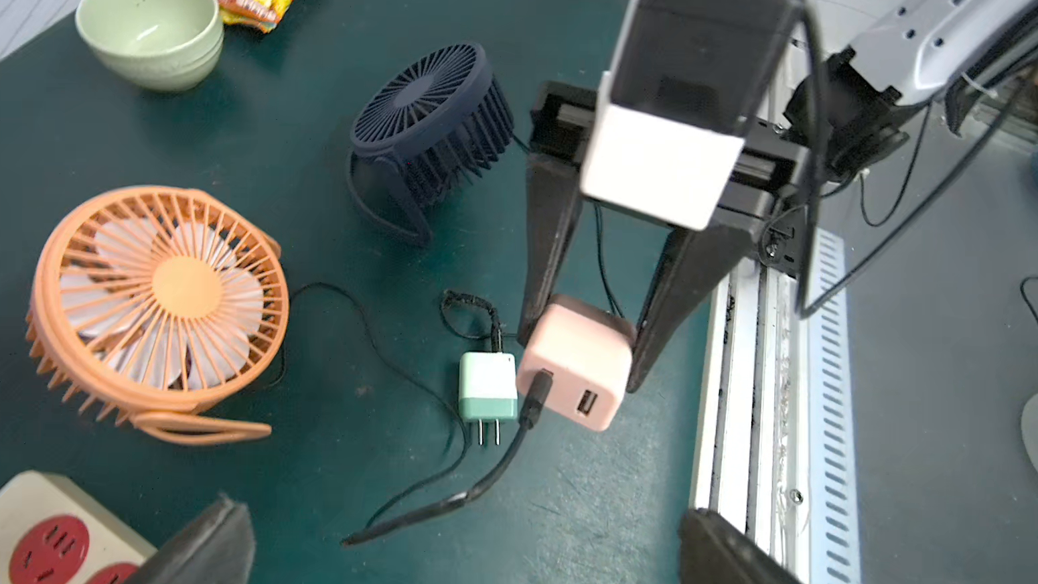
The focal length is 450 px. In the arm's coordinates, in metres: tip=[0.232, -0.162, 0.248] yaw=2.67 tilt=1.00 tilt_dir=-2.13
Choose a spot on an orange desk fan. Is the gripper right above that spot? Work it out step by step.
Orange desk fan: pixel (157, 320)
Where the gripper would land: (416, 547)
Error right in the image ≈ -0.152 m
Error up in the image ≈ 0.100 m
Image right, in the arm's axes = (cos(yaw), sin(yaw)) = (cos(2.67), sin(2.67)) = (-0.891, 0.454)
Image up, in the arm's axes = (-sin(yaw), cos(yaw)) = (-0.454, -0.891)
Move = error right × image right + error up × image up = -0.152 × (-0.891, 0.454) + 0.100 × (-0.454, -0.891) = (0.090, -0.158) m
New position = tip + move = (0.232, -0.162) + (0.090, -0.158) = (0.322, -0.320) m
Length of the move = √(0.090² + (-0.158)²) = 0.182 m
Lined up (within 0.02 m)? 0.182 ≥ 0.02, so no
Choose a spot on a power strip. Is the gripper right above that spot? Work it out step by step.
Power strip: pixel (41, 541)
Where the gripper would land: (416, 547)
Error right in the image ≈ -0.208 m
Error up in the image ≈ 0.001 m
Image right, in the arm's axes = (cos(yaw), sin(yaw)) = (cos(2.67), sin(2.67)) = (-0.891, 0.454)
Image up, in the arm's axes = (-sin(yaw), cos(yaw)) = (-0.454, -0.891)
Move = error right × image right + error up × image up = -0.208 × (-0.891, 0.454) + 0.001 × (-0.454, -0.891) = (0.185, -0.095) m
New position = tip + move = (0.232, -0.162) + (0.185, -0.095) = (0.417, -0.257) m
Length of the move = √(0.185² + (-0.095)²) = 0.208 m
Lined up (within 0.02 m)? 0.208 ≥ 0.02, so no
